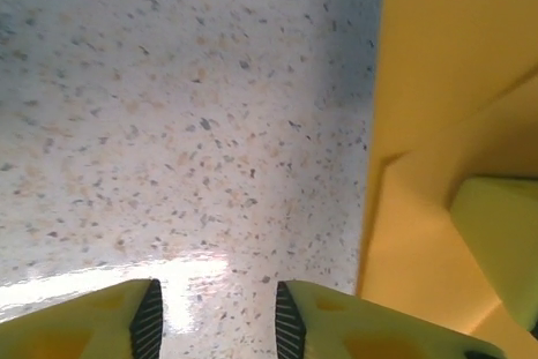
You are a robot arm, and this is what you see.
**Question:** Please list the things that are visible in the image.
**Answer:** The image shows a pale speckled surface, a yellow-orange item, a yellow-green object and two gripper fingers with ridged dark tips.

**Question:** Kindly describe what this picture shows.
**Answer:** The picture shows a gripper's two fingers over a glossy, speckled pale surface, with a yellow-orange item and an angular yellow-green object along the right side.

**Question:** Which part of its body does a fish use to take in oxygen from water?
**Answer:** A fish generally takes in oxygen from water through its gills.

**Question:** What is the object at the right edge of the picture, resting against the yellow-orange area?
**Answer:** A yellow-green, angular object

**Question:** how far to strafe and how far to raise or lower to aim at the point seen at (456, 81)
**Answer:** right by 6.9 centimeters and up by 2.8 centimeters

**Question:** I need the approach-axis distance from the fingertips to the point seen at (456, 81).
**Answer:** roughly 5.7 centimeters

